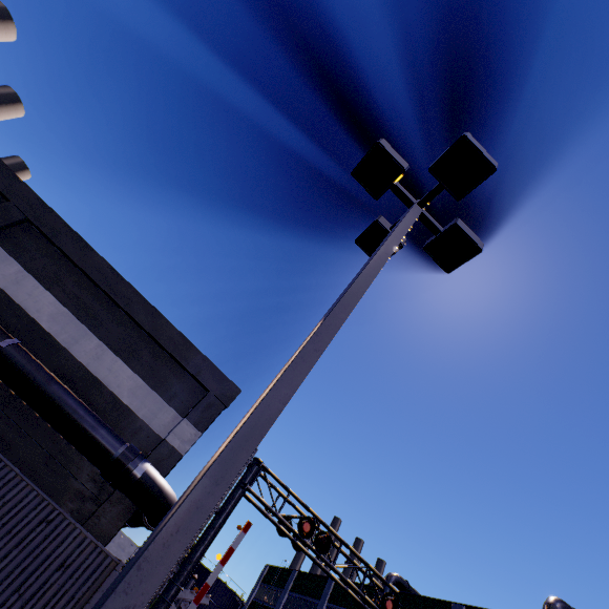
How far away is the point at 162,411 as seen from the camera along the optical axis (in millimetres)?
12647

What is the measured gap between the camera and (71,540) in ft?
20.6

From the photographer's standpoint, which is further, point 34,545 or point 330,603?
point 330,603

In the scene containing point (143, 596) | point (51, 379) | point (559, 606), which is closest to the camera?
point (143, 596)

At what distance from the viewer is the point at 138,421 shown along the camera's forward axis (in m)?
12.0

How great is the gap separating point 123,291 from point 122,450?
659 centimetres

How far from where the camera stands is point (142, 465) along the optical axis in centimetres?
1022

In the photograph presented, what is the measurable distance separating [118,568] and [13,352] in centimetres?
725

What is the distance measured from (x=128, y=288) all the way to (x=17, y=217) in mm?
4850

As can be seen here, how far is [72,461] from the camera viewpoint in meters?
10.5

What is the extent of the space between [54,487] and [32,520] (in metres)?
4.82

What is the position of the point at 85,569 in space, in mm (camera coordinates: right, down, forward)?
(-4221, 5115, 6204)

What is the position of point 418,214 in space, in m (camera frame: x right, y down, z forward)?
(1.81, -1.42, 5.46)

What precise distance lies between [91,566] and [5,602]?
1270 mm

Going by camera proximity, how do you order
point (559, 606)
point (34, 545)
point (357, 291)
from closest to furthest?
point (357, 291) < point (34, 545) < point (559, 606)

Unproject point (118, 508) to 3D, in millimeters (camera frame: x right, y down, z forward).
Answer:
(-5961, 6540, 10370)

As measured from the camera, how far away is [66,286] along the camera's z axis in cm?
1302

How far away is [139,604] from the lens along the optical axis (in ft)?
5.18

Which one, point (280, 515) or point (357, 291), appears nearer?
point (357, 291)

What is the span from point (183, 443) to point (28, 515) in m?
6.29

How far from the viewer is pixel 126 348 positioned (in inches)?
515

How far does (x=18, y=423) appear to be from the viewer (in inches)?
404

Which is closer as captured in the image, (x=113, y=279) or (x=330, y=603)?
(x=113, y=279)
